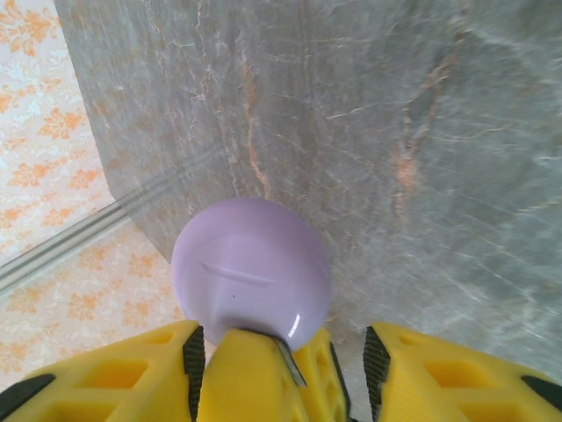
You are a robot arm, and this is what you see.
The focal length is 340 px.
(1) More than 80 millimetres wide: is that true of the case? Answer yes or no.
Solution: no
